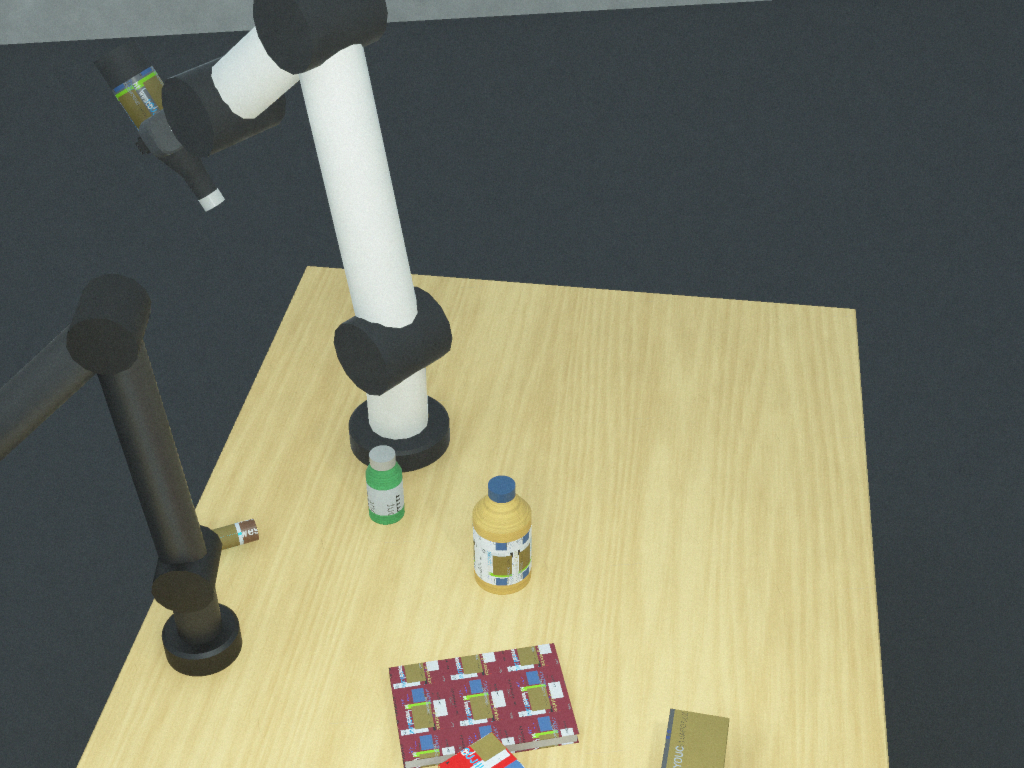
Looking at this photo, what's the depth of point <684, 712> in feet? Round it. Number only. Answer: 4
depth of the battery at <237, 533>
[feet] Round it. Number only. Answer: 5
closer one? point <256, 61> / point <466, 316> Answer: point <256, 61>
